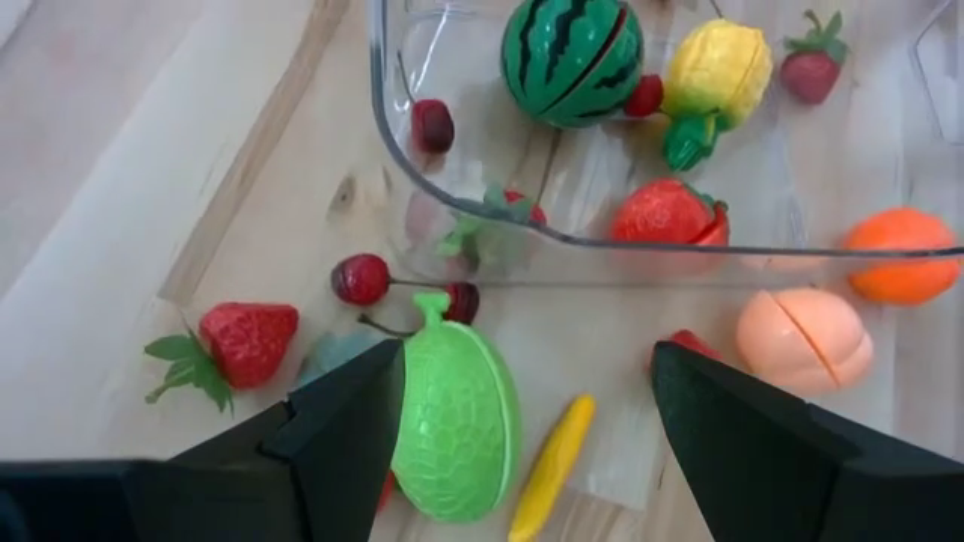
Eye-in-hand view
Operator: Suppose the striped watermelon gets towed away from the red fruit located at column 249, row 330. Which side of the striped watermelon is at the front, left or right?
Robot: right
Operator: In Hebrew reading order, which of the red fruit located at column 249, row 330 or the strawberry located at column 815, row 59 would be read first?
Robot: the strawberry
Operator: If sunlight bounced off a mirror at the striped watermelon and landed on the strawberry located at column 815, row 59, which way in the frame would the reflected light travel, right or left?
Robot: right
